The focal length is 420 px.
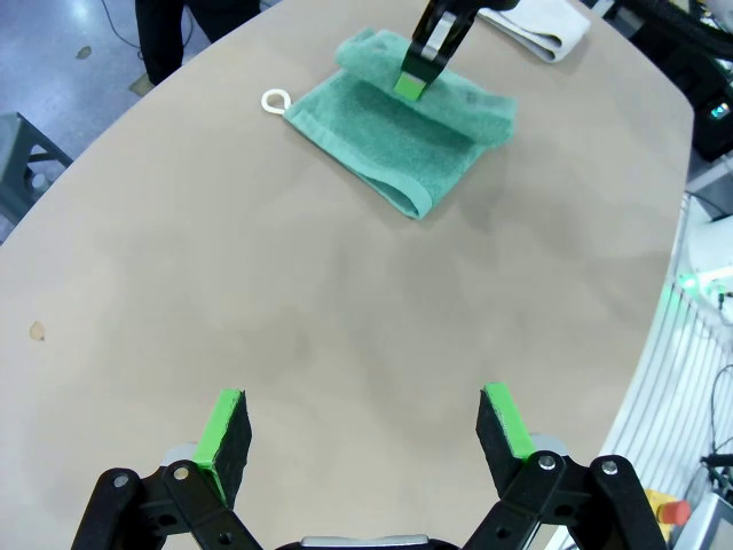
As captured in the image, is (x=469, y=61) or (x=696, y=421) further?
(x=696, y=421)

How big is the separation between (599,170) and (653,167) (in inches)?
5.13

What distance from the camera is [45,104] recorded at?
1.154 meters

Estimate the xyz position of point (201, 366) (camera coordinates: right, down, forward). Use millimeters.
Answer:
(-129, 66, 306)

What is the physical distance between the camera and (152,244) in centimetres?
32.3

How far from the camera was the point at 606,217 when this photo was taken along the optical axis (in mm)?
431

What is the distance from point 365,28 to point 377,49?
0.137 metres

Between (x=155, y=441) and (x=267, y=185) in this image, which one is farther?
(x=267, y=185)

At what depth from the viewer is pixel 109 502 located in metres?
0.074

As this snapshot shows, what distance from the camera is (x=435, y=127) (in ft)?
1.317

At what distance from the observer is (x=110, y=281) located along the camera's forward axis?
307 mm

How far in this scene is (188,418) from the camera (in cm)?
29.3

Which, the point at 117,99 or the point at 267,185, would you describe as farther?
the point at 117,99

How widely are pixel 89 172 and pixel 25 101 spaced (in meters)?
1.488

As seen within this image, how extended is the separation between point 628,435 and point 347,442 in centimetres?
46.8

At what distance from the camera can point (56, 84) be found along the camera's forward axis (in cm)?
118.3

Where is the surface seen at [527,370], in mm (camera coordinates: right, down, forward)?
(150, 82, 359)

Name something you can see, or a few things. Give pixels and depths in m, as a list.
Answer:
- green towel (400, 138): 0.392 m
